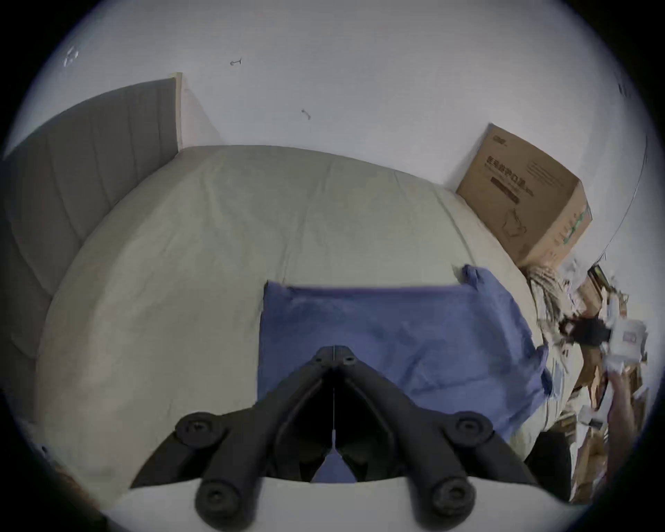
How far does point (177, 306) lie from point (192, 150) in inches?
31.32

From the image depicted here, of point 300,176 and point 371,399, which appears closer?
point 371,399

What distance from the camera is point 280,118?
656 millimetres

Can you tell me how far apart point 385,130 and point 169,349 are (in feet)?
3.33

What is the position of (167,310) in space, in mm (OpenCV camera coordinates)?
(-237, 63, 214)

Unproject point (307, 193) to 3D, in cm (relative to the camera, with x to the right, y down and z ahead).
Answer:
(-6.7, -19.6, 49.6)

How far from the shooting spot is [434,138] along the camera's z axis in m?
0.75

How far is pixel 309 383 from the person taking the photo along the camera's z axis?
0.07 meters

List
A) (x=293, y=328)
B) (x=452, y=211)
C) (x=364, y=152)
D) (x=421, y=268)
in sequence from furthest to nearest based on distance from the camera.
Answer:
(x=364, y=152) → (x=452, y=211) → (x=421, y=268) → (x=293, y=328)

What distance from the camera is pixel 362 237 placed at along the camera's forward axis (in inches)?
16.49

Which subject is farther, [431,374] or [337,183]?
[337,183]

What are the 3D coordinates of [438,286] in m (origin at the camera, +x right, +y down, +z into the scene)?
(0.223, 0.041, 0.376)

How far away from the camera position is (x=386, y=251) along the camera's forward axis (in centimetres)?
40.6

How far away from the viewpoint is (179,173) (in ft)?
1.54

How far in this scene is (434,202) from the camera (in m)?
0.71

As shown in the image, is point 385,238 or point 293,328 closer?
point 293,328

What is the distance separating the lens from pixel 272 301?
0.27 metres

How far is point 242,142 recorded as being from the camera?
70.6 cm

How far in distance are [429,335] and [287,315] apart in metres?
0.23

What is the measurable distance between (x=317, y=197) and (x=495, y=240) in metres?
0.79

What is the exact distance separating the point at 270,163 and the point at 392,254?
505 millimetres

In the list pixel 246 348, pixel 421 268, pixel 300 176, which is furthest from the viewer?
pixel 300 176

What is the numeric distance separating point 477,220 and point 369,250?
2.404ft
